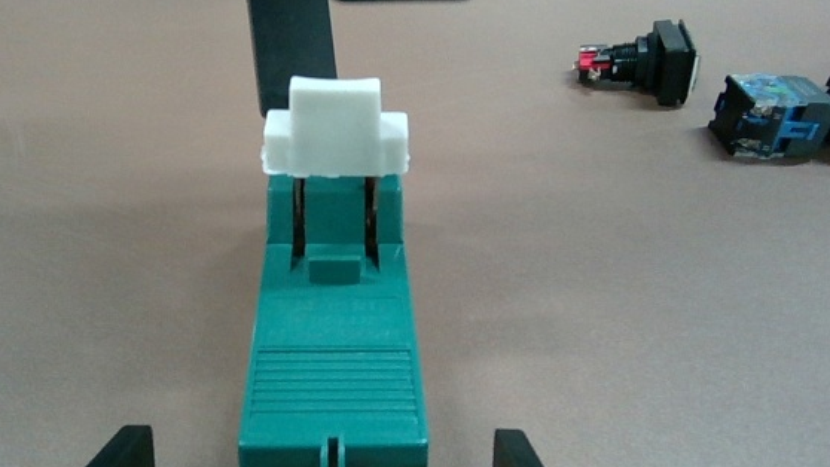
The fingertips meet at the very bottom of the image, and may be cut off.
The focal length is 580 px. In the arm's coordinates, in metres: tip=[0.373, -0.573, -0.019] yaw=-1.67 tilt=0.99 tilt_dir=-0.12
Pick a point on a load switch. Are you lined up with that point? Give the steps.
Load switch: pixel (335, 372)
Spot straight below the gripper: (325, 462)
Error right in the image: about 0.004 m
Error up in the image: about 0.000 m
Image right, in the arm's axes = (cos(yaw), sin(yaw)) = (cos(-1.67), sin(-1.67)) = (-0.099, -0.995)
Image up, in the arm's axes = (-sin(yaw), cos(yaw)) = (0.995, -0.099)
Move = error right * image right + error up * image up = 0.004 * (-0.099, -0.995) + 0.000 * (0.995, -0.099) = (0.000, -0.004) m
Target = tip + move = (0.373, -0.573) + (0.000, -0.004) = (0.373, -0.577) m
Length of the move = sqrt(0.000^2 + (-0.004)^2) = 0.004 m
Lined up (within 0.02 m)? 0.004 < 0.02, so yes
